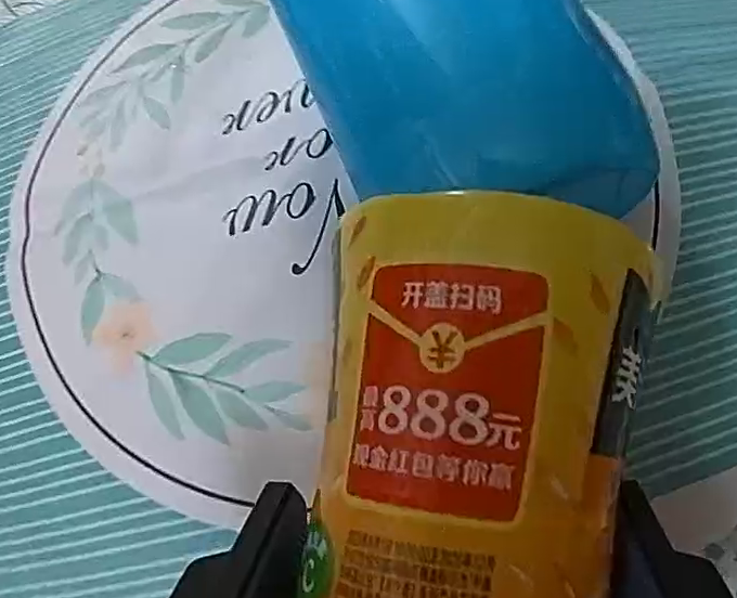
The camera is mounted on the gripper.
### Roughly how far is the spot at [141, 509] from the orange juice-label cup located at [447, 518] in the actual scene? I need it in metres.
0.103 m

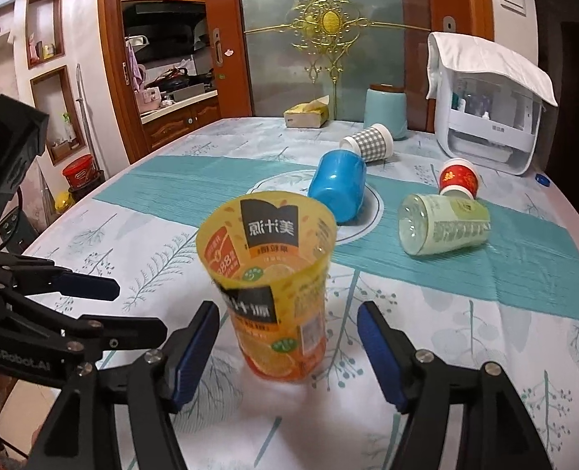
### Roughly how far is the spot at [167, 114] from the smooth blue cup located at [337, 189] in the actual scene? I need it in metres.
1.564 m

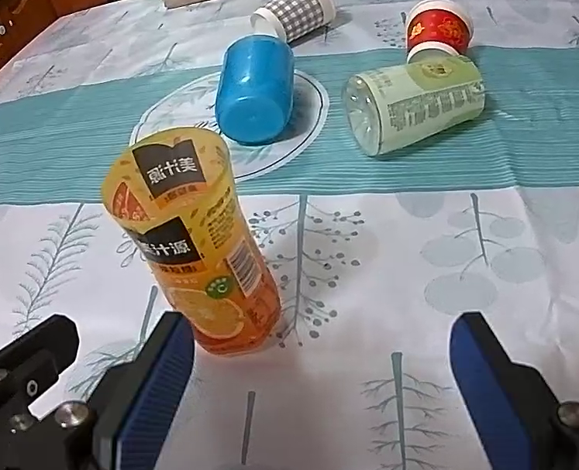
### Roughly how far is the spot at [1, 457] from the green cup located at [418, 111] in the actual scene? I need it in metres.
0.333 m

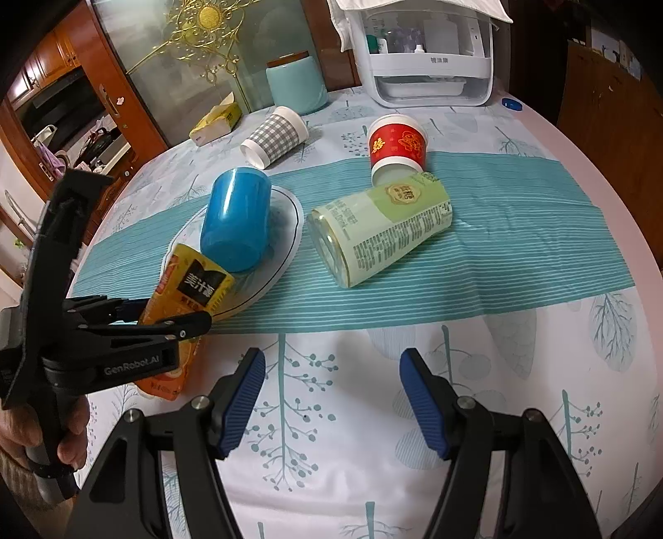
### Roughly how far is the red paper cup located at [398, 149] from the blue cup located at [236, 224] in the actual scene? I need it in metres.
0.164 m

